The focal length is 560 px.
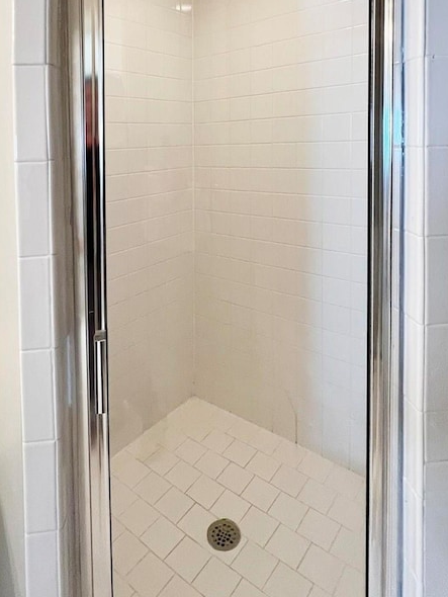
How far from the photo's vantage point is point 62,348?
993 millimetres

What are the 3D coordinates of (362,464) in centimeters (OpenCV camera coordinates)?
(30, 36, 120)

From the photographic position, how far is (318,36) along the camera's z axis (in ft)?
4.77

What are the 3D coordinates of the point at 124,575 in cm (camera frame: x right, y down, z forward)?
(-22, 60, 123)

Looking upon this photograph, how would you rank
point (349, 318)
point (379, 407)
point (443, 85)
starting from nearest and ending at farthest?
point (443, 85) → point (379, 407) → point (349, 318)

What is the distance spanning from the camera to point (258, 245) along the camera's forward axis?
1551 mm

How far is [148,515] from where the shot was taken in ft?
4.35

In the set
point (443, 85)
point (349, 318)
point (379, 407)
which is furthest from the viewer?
point (349, 318)

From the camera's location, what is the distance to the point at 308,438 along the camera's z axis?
1511mm

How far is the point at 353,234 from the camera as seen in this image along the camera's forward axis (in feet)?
4.23

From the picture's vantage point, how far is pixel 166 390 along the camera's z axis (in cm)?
148

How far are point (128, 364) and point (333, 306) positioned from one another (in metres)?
0.53

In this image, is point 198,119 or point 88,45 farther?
point 198,119

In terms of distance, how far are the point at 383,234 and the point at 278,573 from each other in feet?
3.02

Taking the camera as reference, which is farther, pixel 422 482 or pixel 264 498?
pixel 264 498

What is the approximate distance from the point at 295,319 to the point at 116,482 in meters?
0.66

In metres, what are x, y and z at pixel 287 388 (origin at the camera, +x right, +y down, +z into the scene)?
(0.18, 0.25, 1.58)

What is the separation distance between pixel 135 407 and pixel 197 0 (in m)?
1.05

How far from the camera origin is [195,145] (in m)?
1.47

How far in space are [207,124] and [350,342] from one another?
2.21ft

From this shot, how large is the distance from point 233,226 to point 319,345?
0.39m

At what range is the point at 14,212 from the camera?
0.95 metres

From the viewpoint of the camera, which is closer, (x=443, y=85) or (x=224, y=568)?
(x=443, y=85)
